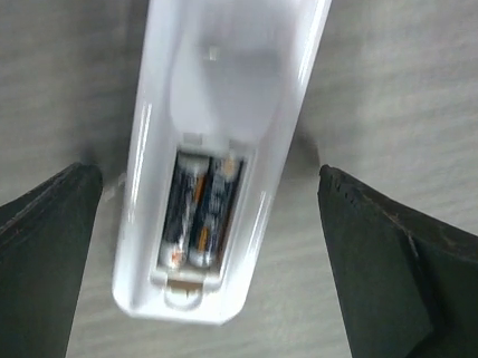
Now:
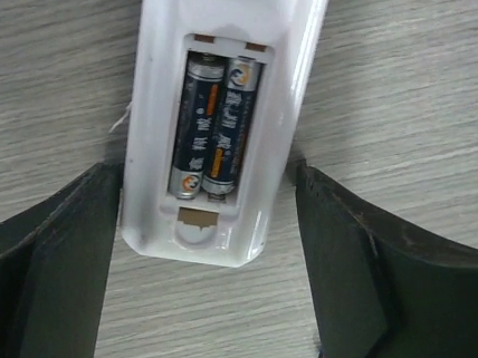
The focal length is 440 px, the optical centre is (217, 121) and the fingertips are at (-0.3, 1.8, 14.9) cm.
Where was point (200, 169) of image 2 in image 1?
[187, 247]
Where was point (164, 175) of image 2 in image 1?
[155, 250]
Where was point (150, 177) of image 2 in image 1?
[141, 251]
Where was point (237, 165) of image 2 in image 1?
[220, 242]
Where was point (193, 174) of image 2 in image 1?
[181, 252]
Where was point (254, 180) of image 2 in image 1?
[236, 252]
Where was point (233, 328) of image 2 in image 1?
out of view
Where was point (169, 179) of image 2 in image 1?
[159, 254]
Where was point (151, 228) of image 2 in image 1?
[141, 294]
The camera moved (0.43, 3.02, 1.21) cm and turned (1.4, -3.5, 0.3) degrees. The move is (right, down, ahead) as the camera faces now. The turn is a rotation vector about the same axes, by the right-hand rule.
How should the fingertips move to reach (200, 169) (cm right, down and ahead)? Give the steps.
Same point in image 1: (187, 247)
Lens distortion: small
With the camera's turn undone = (187, 247) rotated by (-1.4, 3.5, -0.3) degrees = (214, 259)
Shift in y = 259 - 169 = 90 px
Pixels from centre = 259 - 121 = 138 px
Depth = (focal length × move down - pixels from centre × move ahead) / shift = (440 × 3.02 - 138 × 1.21) / 90 = (1328.8 - 166.98) / 90 = 1161.82 / 90 = 12.9 cm
Right of the camera = (x - centre x) × depth / focal length = (200 - 217) × 12.9 / 440 = -0.5 cm
Down from the camera = (y - centre y) × depth / focal length = (169 - 121) × 12.9 / 440 = 1.4 cm
From the fingertips = (right, down, depth) - fingertips = (-0.5, 1.4, 12.9) - (-0.3, 1.8, 14.9) = (-0.2, -0.4, -2.0) cm
If I closed now, would that point be between the fingertips? no
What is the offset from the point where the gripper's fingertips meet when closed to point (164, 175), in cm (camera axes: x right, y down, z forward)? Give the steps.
Same point in image 1: (155, 250)
Lens distortion: small
With the camera's turn undone = (155, 250) rotated by (-1.4, 3.5, -0.3) degrees = (183, 261)
Shift in y = 261 - 175 = 86 px
Pixels from centre = 261 - 121 = 140 px
Depth = (focal length × move down - pixels from centre × move ahead) / shift = (440 × 3.02 - 140 × 1.21) / 86 = (1328.8 - 169.4) / 86 = 1159.4 / 86 = 13.5 cm
Right of the camera = (x - centre x) × depth / focal length = (164 - 217) × 13.5 / 440 = -1.6 cm
Down from the camera = (y - centre y) × depth / focal length = (175 - 121) × 13.5 / 440 = 1.7 cm
From the fingertips = (right, down, depth) - fingertips = (-1.6, 1.7, 13.5) - (-0.3, 1.8, 14.9) = (-1.3, -0.1, -1.4) cm
If I closed now, would that point be between the fingertips? maybe
